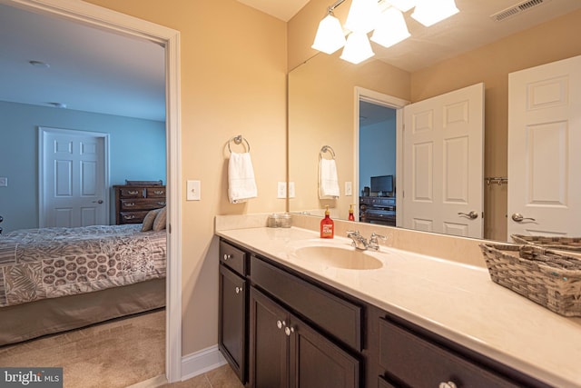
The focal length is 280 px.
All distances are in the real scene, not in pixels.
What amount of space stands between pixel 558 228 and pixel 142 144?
18.4 feet

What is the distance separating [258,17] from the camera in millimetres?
1948

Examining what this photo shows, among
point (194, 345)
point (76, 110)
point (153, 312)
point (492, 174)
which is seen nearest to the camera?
point (492, 174)

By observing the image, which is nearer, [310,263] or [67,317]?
[310,263]

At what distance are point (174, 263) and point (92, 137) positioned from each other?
4292 mm

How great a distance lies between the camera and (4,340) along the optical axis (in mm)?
1986

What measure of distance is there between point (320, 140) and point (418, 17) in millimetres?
878

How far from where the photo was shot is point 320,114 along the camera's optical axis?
1.95 meters

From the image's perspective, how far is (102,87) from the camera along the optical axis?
348 centimetres

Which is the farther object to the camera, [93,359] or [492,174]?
[93,359]

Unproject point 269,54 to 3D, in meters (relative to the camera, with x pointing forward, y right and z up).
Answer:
(2.00, -0.15, 1.01)

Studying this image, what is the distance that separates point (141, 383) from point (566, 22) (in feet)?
8.17

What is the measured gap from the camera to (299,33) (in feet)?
6.49

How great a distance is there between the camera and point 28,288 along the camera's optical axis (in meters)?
2.01

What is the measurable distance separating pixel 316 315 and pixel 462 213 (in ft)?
2.31

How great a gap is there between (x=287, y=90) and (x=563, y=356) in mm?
1982

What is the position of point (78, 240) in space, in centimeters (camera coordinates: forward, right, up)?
(244, -187, -41)

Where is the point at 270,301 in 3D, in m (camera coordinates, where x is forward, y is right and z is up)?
(1.20, -0.08, -0.47)

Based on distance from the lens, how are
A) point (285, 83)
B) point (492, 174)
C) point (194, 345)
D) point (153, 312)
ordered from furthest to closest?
1. point (153, 312)
2. point (285, 83)
3. point (194, 345)
4. point (492, 174)

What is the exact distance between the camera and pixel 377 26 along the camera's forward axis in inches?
57.2

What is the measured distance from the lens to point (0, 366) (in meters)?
1.78

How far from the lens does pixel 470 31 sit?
1092 mm

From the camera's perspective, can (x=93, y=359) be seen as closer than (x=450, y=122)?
No
